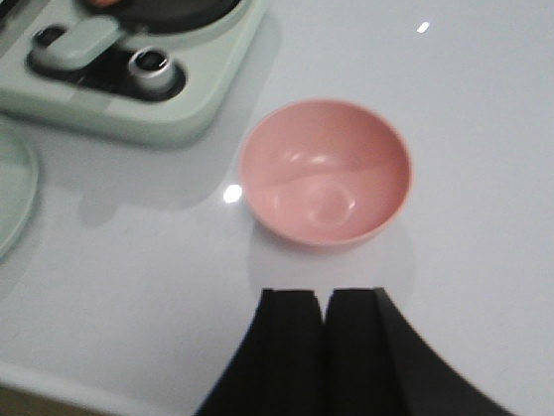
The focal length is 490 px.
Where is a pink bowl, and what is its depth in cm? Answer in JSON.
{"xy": [325, 165], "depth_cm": 42.6}
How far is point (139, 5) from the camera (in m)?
0.460
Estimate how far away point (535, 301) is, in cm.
39.0
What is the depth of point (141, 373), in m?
0.339
